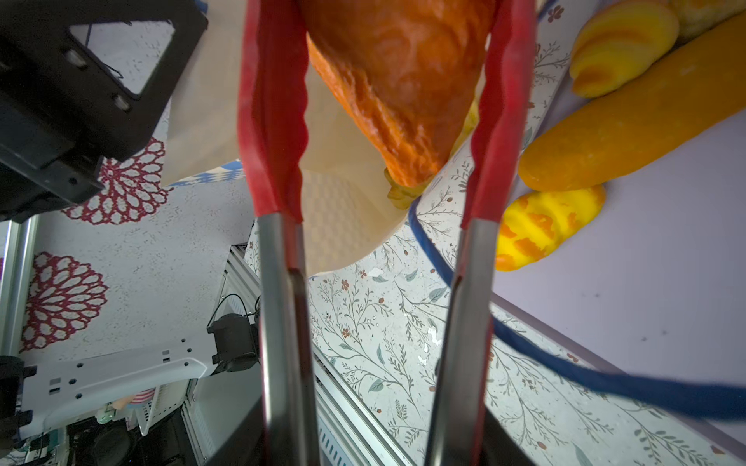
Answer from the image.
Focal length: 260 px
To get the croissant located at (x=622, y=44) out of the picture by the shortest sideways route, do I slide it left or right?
Right.

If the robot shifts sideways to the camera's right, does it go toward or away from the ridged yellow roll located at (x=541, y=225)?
Toward.

